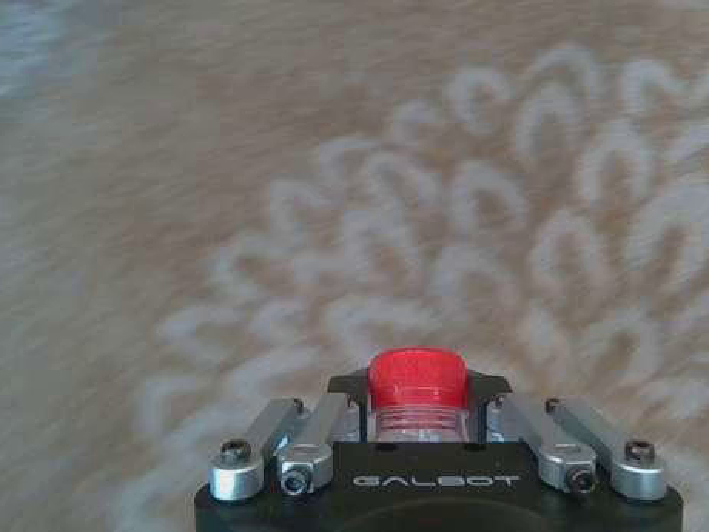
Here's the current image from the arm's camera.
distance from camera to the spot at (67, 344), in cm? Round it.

roughly 36 cm

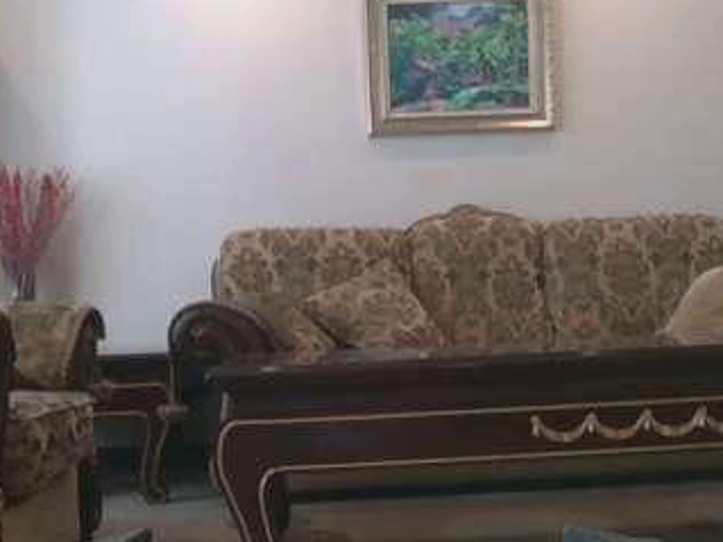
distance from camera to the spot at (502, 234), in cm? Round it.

roughly 359 cm

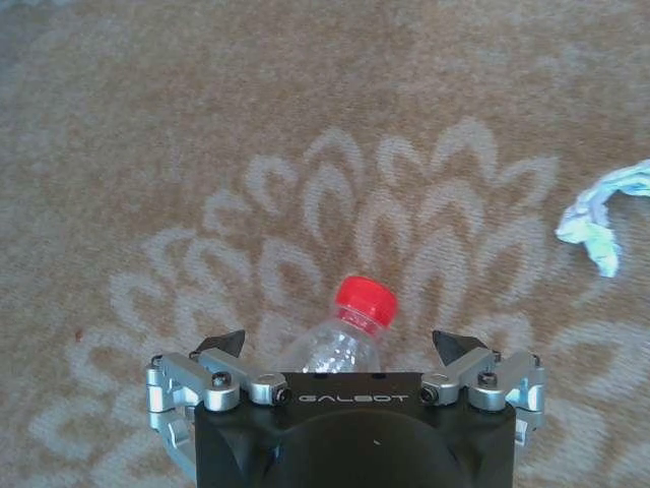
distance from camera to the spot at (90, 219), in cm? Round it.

roughly 32 cm

